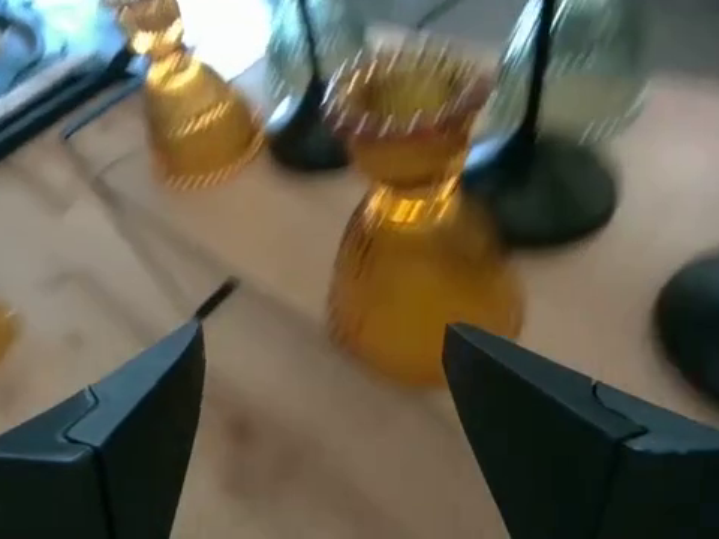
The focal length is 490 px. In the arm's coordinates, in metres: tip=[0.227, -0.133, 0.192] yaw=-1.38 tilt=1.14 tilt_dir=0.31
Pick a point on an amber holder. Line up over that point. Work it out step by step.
Amber holder: at (417, 274)
Going straight down, the gripper lands: below the picture
Offset right in the picture ≈ 0.023 m
Offset up in the picture ≈ 0.034 m
Picture right, in the arm's axes = (cos(yaw), sin(yaw)) = (cos(-1.38), sin(-1.38)) = (0.190, -0.982)
Picture up, in the arm's axes = (-sin(yaw), cos(yaw)) = (0.982, 0.190)
Move = offset right · picture right + offset up · picture up = 0.023 · (0.190, -0.982) + 0.034 · (0.982, 0.190) = (0.038, -0.016) m
Target = tip + move = (0.227, -0.133) + (0.038, -0.016) = (0.265, -0.149) m
Distance to move = √(0.038² + (-0.016)²) = 0.041 m
Lined up before the move (within 0.02 m)? 0.041 ≥ 0.02, so no
